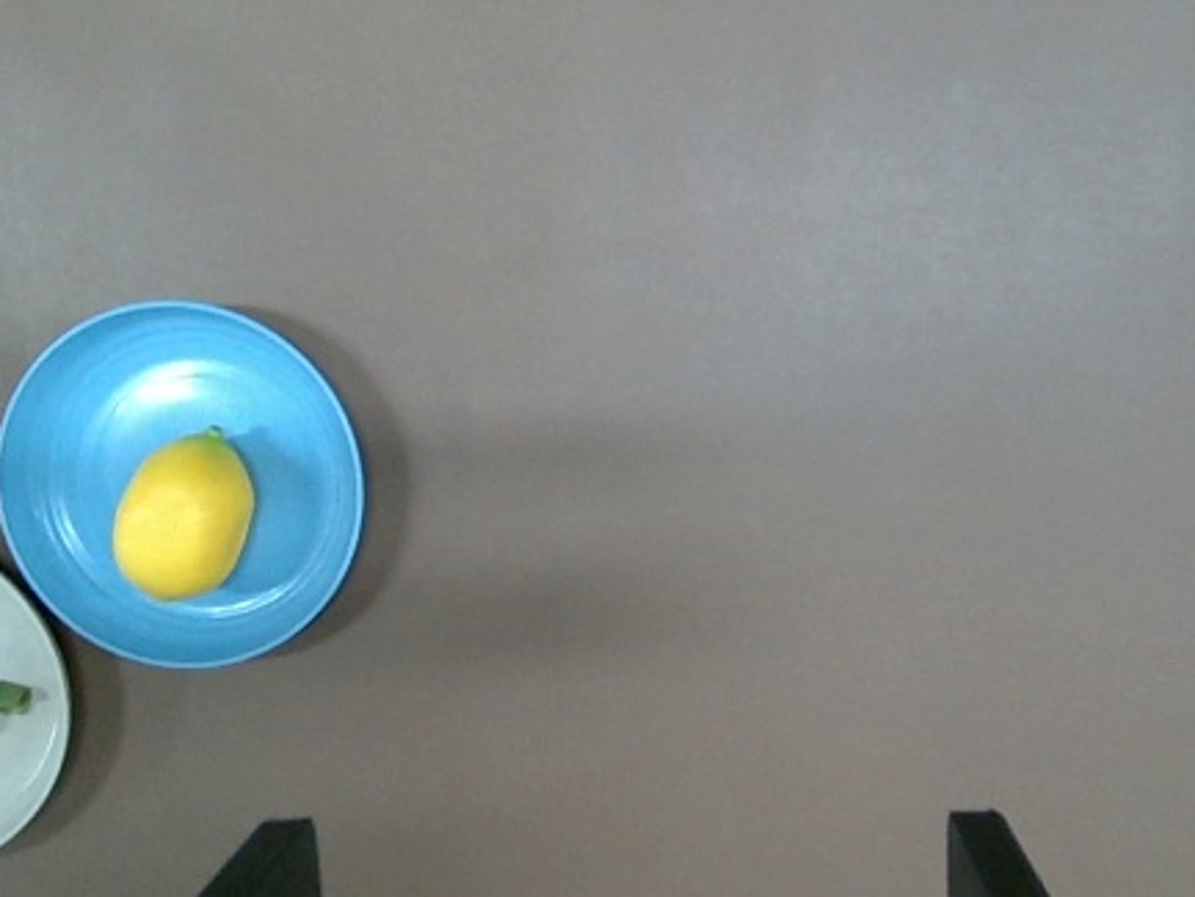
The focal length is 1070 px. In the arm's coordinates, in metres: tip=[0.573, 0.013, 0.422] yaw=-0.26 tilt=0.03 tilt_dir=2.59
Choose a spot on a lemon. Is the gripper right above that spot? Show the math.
Lemon: pixel (183, 520)
Spot straight below the gripper: (706, 468)
Gap right in the image ≈ -0.259 m
Gap up in the image ≈ -0.016 m
Image right, in the arm's axes = (cos(yaw), sin(yaw)) = (cos(-0.26), sin(-0.26)) = (0.966, -0.257)
Image up, in the arm's axes = (-sin(yaw), cos(yaw)) = (0.257, 0.966)
Move = gap right × image right + gap up × image up = -0.259 × (0.966, -0.257) + (-0.016) × (0.257, 0.966) = (-0.254, 0.051) m
Goal = tip + move = (0.573, 0.013) + (-0.254, 0.051) = (0.319, 0.064) m
Length of the move = √((-0.254)² + 0.051²) = 0.259 m
Lined up (within 0.02 m)? 0.259 ≥ 0.02, so no
